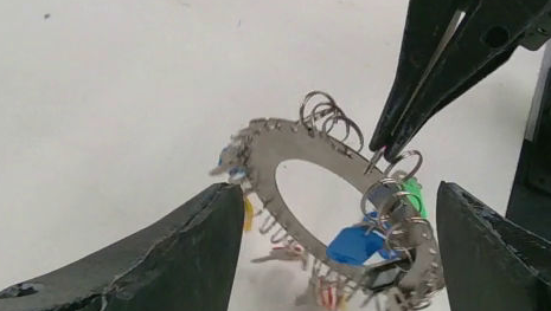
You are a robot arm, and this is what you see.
Let me know the depth of point (271, 300). 43.7 cm
Let me know the depth of point (380, 190). 26.2 cm
Let me know the depth of point (450, 202). 12.6 cm
Let me know the depth of point (393, 193). 25.9 cm
Let me know the depth of point (523, 36). 20.2 cm
Let me know the depth of point (512, 207). 49.6 cm
What is the distance between the camera and point (138, 34)? 58.6 cm
